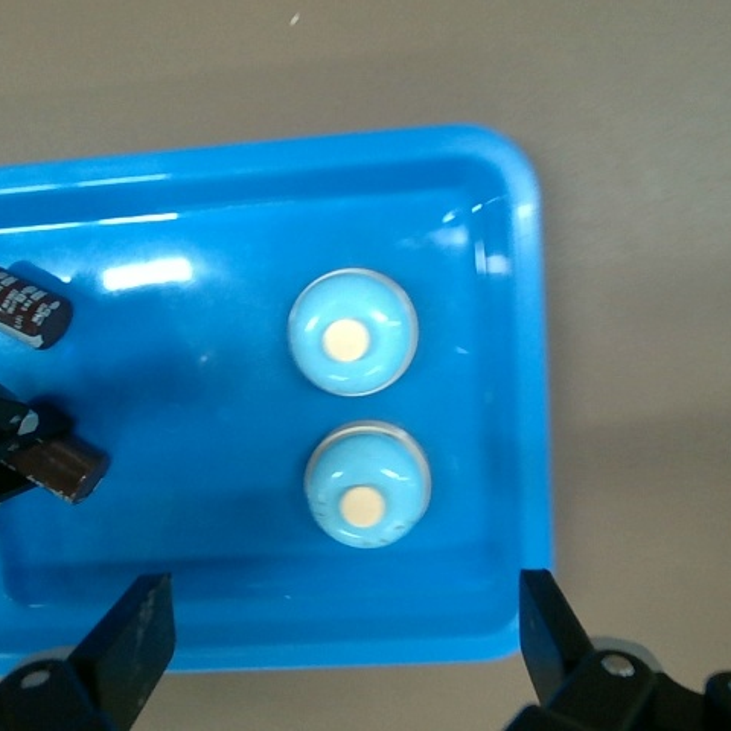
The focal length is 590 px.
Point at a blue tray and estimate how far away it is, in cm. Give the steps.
Pixel: (183, 255)
Opposite edges: (212, 150), (232, 667)
Span in the image = √((232 − 212)² + (667 − 150)²) = 517 px
True span ≈ 26.1 cm
Depth = focal length × true span / span in the image = 590 × 26.1 / 517 = 29.8 cm
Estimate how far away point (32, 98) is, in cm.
30.2
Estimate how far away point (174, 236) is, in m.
0.306
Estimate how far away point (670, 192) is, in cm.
29.2
